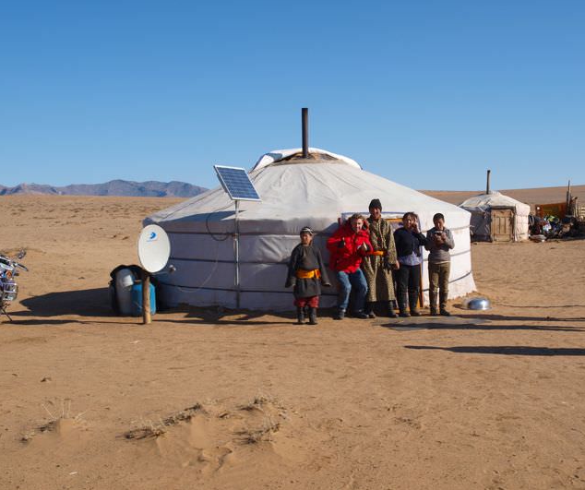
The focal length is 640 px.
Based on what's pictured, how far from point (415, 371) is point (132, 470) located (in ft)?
9.56

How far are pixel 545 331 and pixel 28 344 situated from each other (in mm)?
6001

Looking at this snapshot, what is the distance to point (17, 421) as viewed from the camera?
4614mm

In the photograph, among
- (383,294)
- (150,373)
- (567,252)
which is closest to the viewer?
(150,373)

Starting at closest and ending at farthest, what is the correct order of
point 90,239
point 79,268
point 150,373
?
point 150,373 < point 79,268 < point 90,239

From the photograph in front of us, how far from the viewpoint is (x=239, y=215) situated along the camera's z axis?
923 centimetres

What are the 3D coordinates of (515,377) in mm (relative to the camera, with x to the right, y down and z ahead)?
(1934, 1153, 5571)

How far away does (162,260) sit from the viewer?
8.53 meters

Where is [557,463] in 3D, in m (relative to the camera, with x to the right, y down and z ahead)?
(1.56, 1.29, 3.78)

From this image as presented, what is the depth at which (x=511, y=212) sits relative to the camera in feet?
77.2

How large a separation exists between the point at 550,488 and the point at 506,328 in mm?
4577

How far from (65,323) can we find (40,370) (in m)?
2.60

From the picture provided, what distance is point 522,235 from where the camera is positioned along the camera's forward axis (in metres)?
24.2

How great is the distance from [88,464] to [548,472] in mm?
2696

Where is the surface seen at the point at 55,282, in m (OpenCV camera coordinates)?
(-4.60, 0.74, 12.48)

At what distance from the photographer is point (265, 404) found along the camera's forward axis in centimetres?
472

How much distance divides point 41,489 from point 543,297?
30.3 ft

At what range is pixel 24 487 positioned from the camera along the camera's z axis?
359cm

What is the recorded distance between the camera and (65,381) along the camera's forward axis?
5.66 m

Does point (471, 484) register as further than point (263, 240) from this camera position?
No

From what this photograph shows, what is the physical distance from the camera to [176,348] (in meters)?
6.98

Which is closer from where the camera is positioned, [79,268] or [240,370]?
[240,370]

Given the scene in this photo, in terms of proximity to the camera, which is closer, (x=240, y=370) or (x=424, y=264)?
(x=240, y=370)
